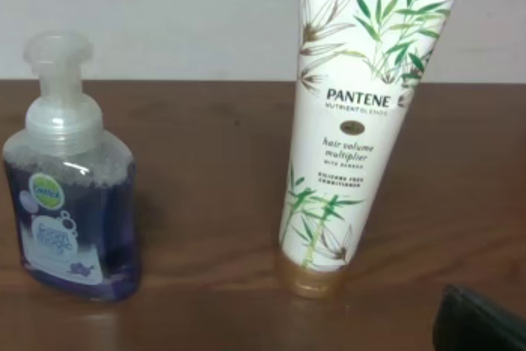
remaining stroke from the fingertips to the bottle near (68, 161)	16.1 cm.
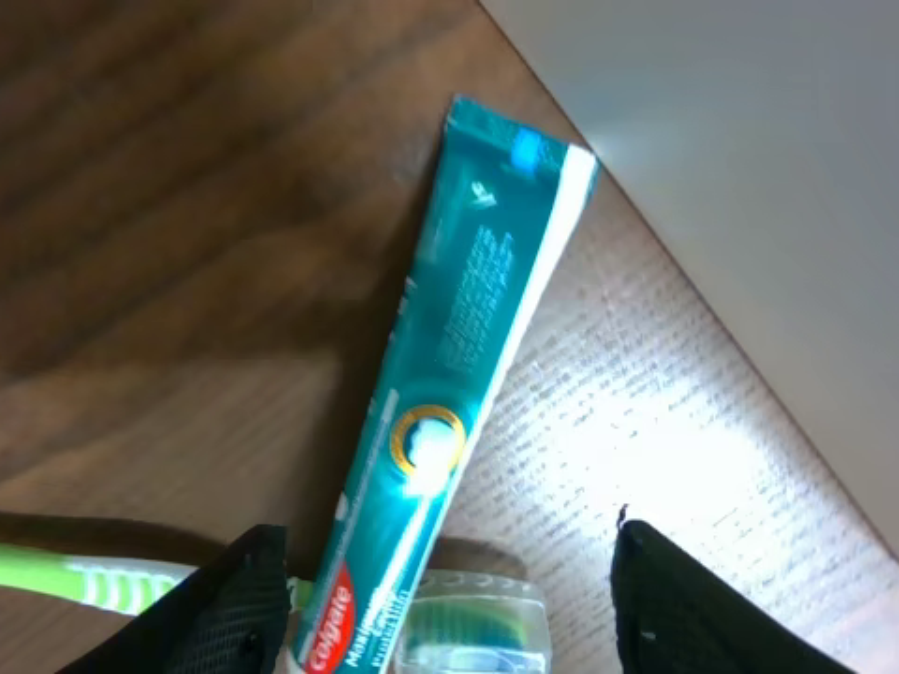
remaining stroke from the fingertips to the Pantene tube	5.8 cm.
